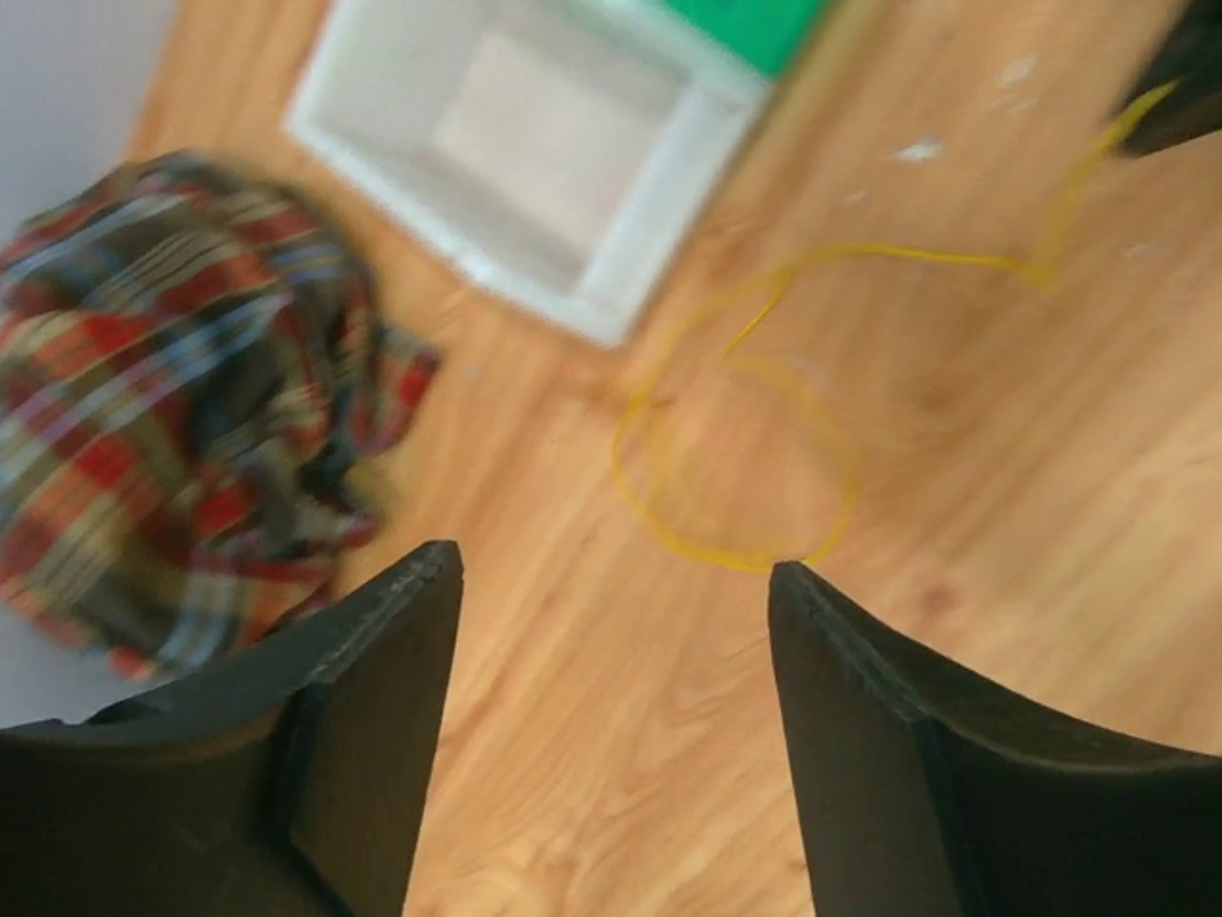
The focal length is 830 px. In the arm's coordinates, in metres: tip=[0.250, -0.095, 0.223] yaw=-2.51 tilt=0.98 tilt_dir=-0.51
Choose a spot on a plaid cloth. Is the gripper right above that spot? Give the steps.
Plaid cloth: at (199, 377)
Spot straight below the gripper: (897, 512)
Offset right in the picture: about -0.325 m
Offset up in the picture: about 0.056 m
Picture right, in the arm's axes = (cos(yaw), sin(yaw)) = (cos(-2.51), sin(-2.51)) = (-0.807, -0.590)
Picture up, in the arm's axes = (-sin(yaw), cos(yaw)) = (0.590, -0.807)
Move = offset right * picture right + offset up * picture up = -0.325 * (-0.807, -0.590) + 0.056 * (0.590, -0.807) = (0.295, 0.147) m
Goal = tip + move = (0.250, -0.095) + (0.295, 0.147) = (0.545, 0.052) m
Distance to move = sqrt(0.295^2 + 0.147^2) = 0.330 m
Lined up (within 0.02 m)? 0.330 >= 0.02, so no
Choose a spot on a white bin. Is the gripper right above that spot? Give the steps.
White bin: at (537, 123)
Spot straight below the gripper: (897, 512)
Offset right in the picture: about -0.170 m
Offset up in the picture: about 0.180 m
Picture right, in the arm's axes = (cos(yaw), sin(yaw)) = (cos(-2.51), sin(-2.51)) = (-0.807, -0.590)
Picture up, in the arm's axes = (-sin(yaw), cos(yaw)) = (0.590, -0.807)
Move = offset right * picture right + offset up * picture up = -0.170 * (-0.807, -0.590) + 0.180 * (0.590, -0.807) = (0.243, -0.045) m
Goal = tip + move = (0.250, -0.095) + (0.243, -0.045) = (0.493, -0.140) m
Distance to move = sqrt(0.243^2 + (-0.045)^2) = 0.247 m
Lined up (within 0.02 m)? 0.247 >= 0.02, so no
